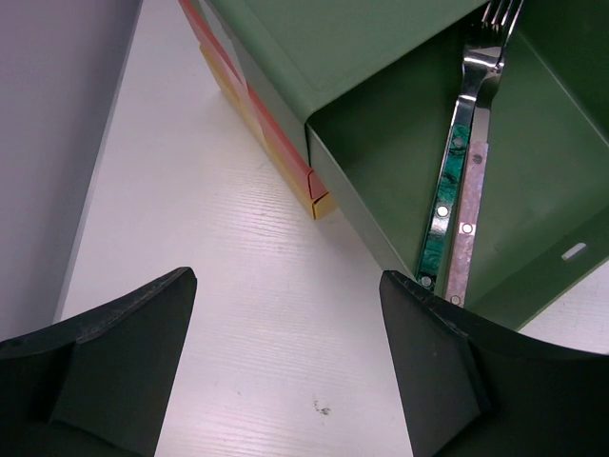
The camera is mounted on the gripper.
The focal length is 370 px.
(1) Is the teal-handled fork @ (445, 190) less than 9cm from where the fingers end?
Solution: nope
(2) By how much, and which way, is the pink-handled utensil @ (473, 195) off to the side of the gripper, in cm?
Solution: right 11.4
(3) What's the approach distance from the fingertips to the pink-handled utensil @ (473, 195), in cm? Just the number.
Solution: 8.6
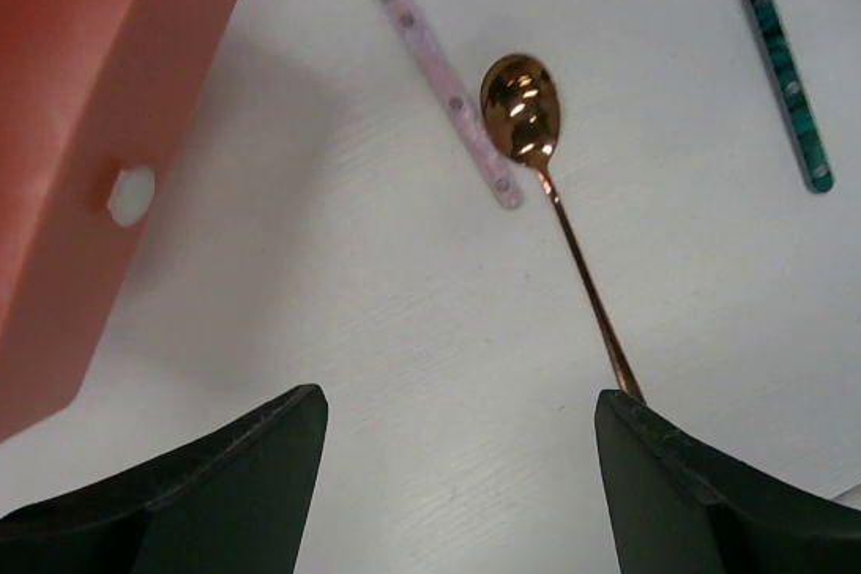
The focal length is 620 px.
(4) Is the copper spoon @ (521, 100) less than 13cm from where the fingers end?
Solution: nope
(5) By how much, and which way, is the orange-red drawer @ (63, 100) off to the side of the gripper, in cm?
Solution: left 11.5
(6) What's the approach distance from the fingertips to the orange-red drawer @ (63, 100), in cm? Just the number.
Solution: 7.9
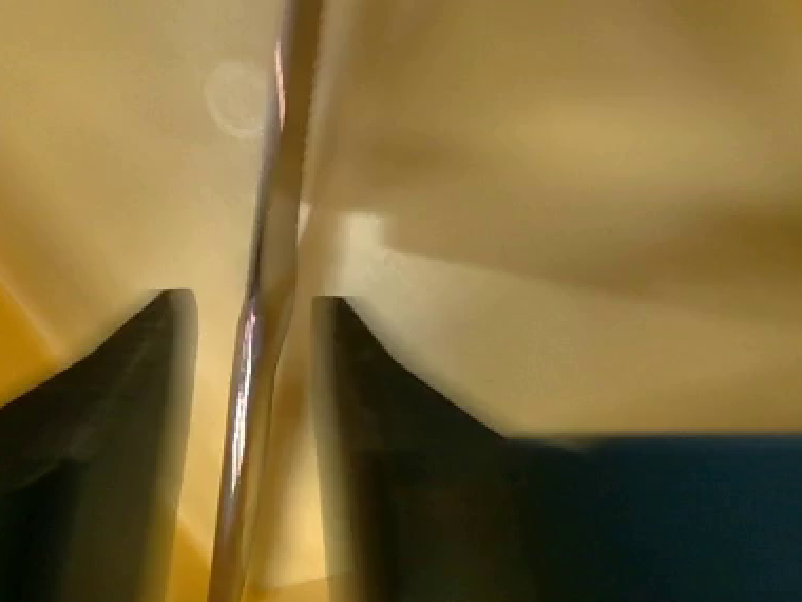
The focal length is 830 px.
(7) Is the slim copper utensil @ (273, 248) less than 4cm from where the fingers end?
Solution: yep
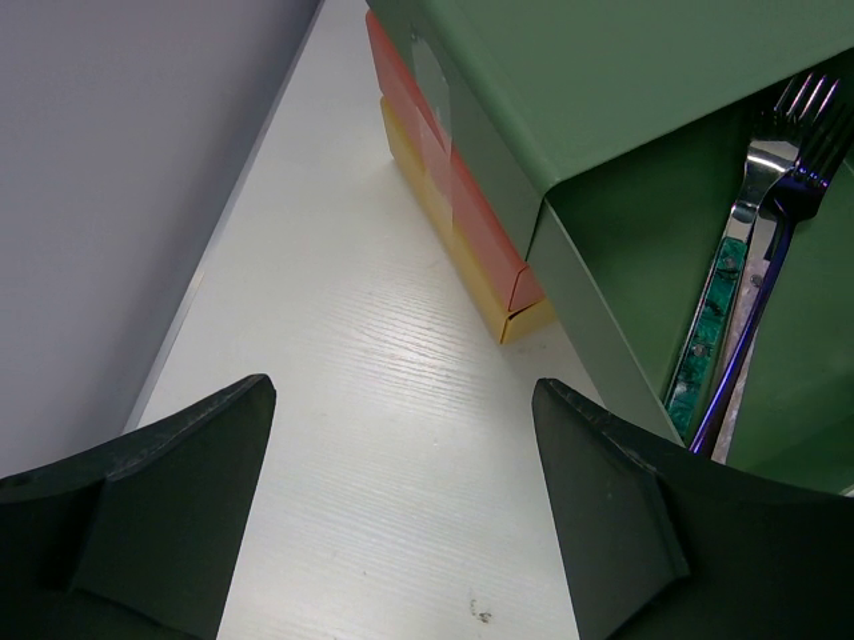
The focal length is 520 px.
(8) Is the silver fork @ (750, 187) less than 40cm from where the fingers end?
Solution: yep
